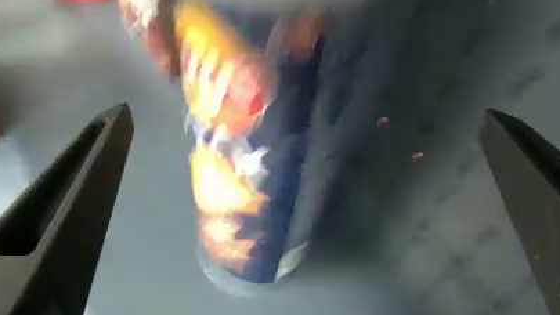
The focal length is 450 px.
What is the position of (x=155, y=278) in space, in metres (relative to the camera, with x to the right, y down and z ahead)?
(-0.074, 0.072, 0.271)

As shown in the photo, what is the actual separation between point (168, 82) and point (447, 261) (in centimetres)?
24.3

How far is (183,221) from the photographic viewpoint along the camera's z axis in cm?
29.3

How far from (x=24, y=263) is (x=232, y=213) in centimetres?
13.5

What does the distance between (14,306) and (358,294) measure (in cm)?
23.1

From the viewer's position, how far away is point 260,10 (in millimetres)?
115

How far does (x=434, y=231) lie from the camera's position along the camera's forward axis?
234 mm

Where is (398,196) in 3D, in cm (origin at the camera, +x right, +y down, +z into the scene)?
(6.4, 2.1, 24.6)

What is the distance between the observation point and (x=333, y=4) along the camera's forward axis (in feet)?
0.38

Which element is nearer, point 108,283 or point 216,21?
point 216,21

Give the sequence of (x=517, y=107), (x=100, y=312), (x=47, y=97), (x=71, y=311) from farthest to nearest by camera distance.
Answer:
(x=47, y=97) → (x=100, y=312) → (x=517, y=107) → (x=71, y=311)

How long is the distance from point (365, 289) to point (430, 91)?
13.6cm

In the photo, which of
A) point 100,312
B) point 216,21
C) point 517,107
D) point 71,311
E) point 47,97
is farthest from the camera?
point 47,97

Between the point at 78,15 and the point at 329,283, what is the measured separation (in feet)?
1.03

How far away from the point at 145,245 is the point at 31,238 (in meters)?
0.21

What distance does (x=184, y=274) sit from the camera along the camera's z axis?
275mm

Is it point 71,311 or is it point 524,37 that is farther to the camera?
point 524,37

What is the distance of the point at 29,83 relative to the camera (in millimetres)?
344

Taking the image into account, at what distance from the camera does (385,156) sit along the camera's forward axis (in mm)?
241

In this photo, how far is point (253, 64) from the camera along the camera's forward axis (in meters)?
0.13

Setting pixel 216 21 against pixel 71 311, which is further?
pixel 216 21

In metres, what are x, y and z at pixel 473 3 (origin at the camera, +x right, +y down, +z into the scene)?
(0.069, -0.055, 0.158)

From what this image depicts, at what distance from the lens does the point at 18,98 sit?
33.4 centimetres
